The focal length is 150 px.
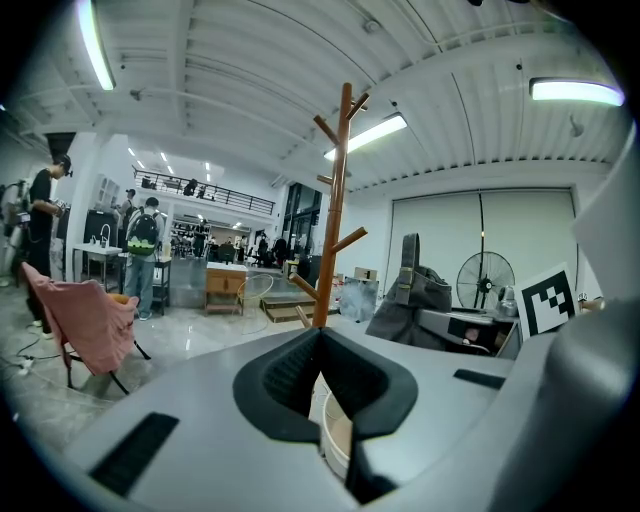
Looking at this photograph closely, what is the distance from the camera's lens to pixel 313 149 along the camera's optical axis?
105.27 inches

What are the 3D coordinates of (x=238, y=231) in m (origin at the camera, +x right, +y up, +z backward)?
(-2.569, 0.751, -4.377)

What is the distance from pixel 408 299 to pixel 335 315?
3.42 meters

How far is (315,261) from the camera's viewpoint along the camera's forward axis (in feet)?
13.79

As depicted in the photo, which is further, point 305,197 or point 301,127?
point 305,197

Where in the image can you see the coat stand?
(338, 200)

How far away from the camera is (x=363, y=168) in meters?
3.15

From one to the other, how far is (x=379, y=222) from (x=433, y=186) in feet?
5.07

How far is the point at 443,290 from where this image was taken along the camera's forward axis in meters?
0.17

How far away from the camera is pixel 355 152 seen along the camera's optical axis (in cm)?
263.3

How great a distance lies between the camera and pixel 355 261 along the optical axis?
4111mm

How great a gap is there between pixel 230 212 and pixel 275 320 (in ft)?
10.96

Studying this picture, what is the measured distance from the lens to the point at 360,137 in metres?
1.72

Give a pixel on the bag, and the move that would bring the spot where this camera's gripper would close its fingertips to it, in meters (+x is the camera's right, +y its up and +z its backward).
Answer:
(415, 296), offset (0.125, -0.004, -0.078)

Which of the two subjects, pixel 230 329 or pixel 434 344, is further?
pixel 230 329

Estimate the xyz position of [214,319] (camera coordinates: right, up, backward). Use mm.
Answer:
(-1879, -1142, -2245)

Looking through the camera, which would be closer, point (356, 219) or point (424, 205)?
point (424, 205)

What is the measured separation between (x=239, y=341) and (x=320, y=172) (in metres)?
3.96

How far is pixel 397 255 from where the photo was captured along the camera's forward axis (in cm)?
346.0
